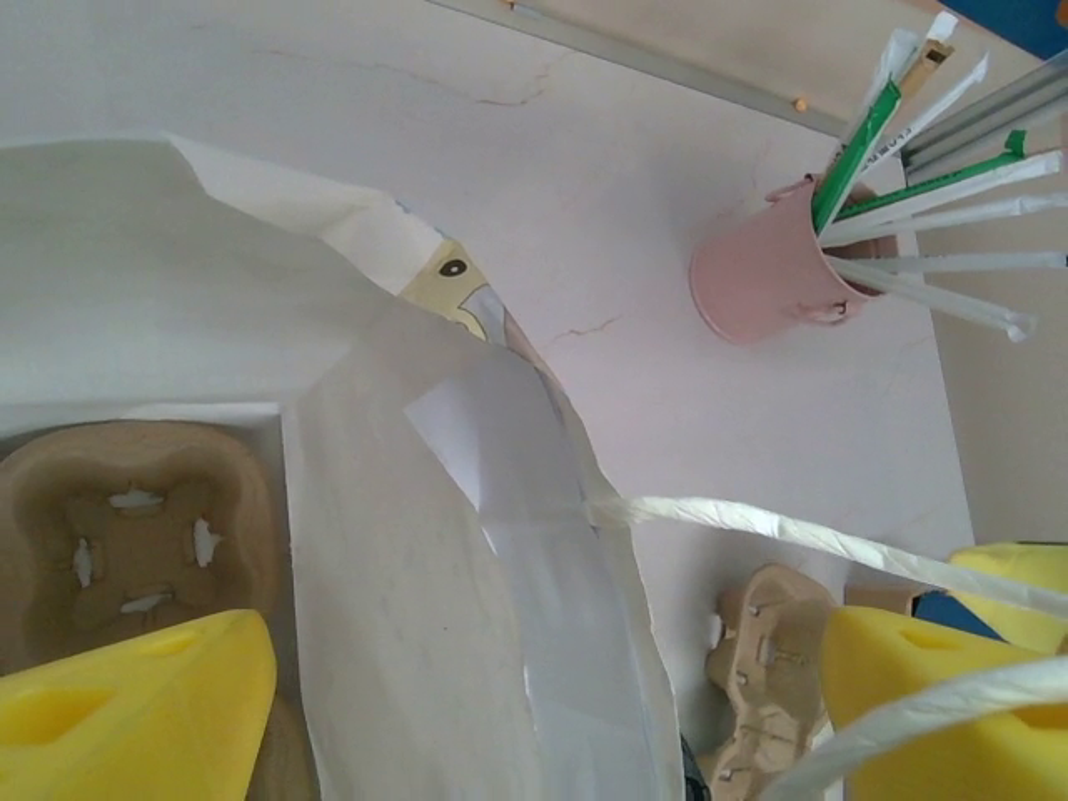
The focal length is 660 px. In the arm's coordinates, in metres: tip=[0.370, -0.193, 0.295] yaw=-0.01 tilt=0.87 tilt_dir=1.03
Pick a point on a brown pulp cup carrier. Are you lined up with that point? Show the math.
Brown pulp cup carrier: pixel (120, 493)
Going straight down, the gripper lands at: (269, 600)
Offset right in the picture ≈ -0.066 m
Offset up in the picture ≈ 0.047 m
Picture right, in the arm's axes = (cos(yaw), sin(yaw)) = (cos(-0.01), sin(-0.01)) = (1.000, -0.010)
Picture up, in the arm's axes = (-sin(yaw), cos(yaw)) = (0.010, 1.000)
Move = offset right × picture right + offset up × picture up = -0.066 × (1.000, -0.010) + 0.047 × (0.010, 1.000) = (-0.066, 0.048) m
Target = tip + move = (0.370, -0.193) + (-0.066, 0.048) = (0.304, -0.145) m
Length of the move = √((-0.066)² + 0.048²) = 0.082 m
Lined up (within 0.02 m)? 0.082 ≥ 0.02, so no
